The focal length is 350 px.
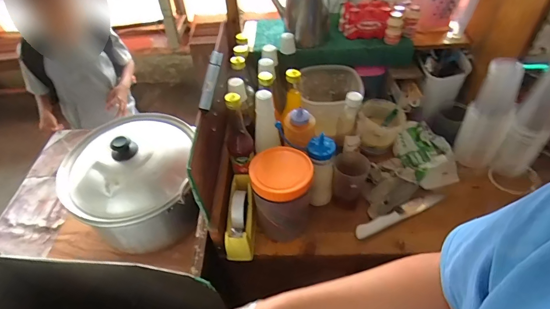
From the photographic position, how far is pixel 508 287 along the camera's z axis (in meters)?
0.246

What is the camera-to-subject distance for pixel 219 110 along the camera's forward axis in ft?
2.686

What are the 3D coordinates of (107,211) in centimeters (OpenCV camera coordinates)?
(-35.4, 12.1, 73.6)

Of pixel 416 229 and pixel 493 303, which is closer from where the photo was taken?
pixel 493 303

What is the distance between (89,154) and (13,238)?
31.2 centimetres

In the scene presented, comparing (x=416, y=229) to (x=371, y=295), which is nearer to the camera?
(x=371, y=295)

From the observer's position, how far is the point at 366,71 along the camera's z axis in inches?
37.49

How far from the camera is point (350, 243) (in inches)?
29.69

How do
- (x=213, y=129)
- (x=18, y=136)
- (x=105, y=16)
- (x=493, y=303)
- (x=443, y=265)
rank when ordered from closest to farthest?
(x=493, y=303)
(x=443, y=265)
(x=213, y=129)
(x=105, y=16)
(x=18, y=136)

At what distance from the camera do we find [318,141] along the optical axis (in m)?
0.744

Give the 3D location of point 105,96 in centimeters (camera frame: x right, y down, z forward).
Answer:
(-64.5, -22.1, 132.6)

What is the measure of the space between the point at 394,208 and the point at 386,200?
0.031m

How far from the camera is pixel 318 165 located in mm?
738

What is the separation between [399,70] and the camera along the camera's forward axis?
93.7 centimetres

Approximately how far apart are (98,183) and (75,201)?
0.202ft

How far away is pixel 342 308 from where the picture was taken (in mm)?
430

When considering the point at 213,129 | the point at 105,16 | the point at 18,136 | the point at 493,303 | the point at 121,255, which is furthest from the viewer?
the point at 18,136

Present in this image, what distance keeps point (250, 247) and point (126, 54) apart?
41.40 inches

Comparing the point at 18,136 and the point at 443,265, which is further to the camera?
the point at 18,136

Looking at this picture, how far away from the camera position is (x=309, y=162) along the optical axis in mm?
703

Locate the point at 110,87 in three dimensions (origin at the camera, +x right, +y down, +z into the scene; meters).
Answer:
(-0.633, -0.257, 1.339)

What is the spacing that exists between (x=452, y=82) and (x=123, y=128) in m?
0.845

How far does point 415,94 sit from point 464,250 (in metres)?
0.655
